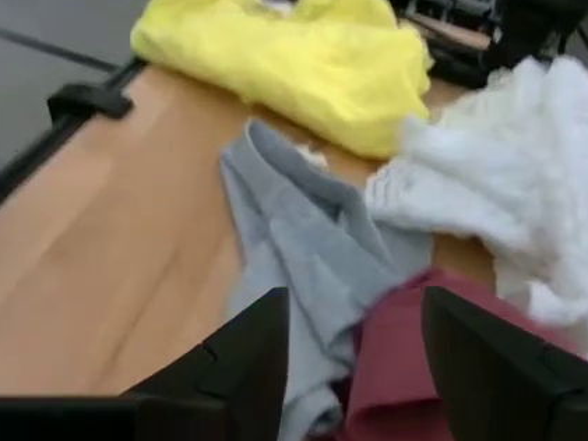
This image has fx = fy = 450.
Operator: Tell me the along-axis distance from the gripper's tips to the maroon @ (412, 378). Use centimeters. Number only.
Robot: 6.6
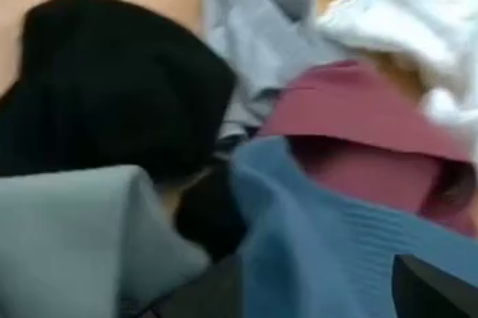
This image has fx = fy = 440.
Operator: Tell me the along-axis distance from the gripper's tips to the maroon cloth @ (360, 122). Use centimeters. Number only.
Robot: 14.6
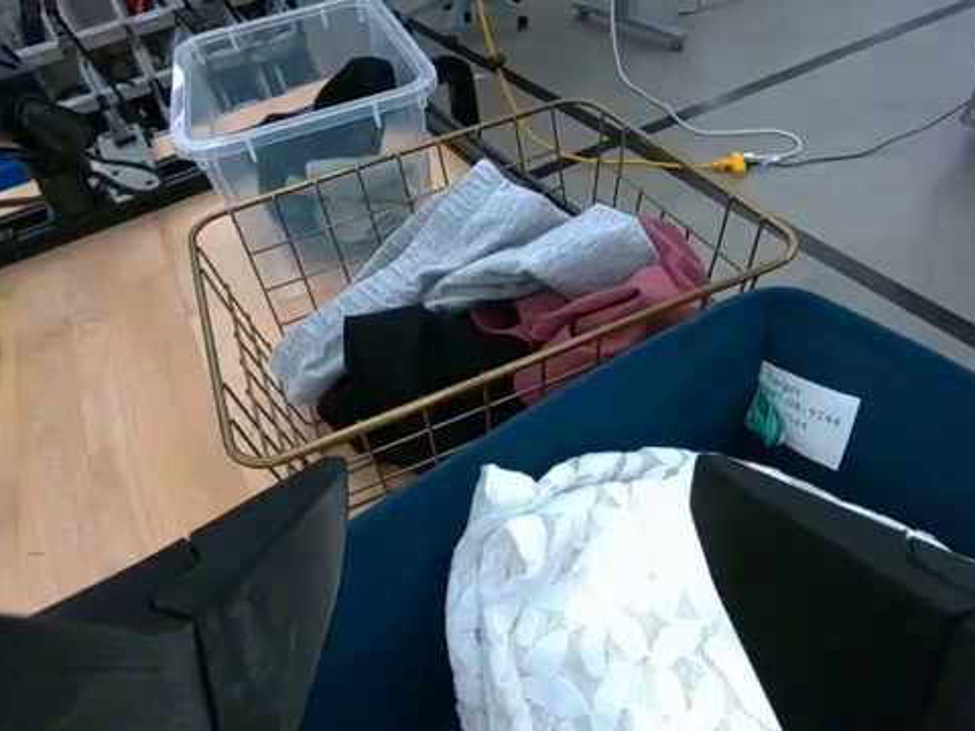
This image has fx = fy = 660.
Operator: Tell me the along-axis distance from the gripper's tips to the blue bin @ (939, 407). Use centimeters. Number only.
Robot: 11.9
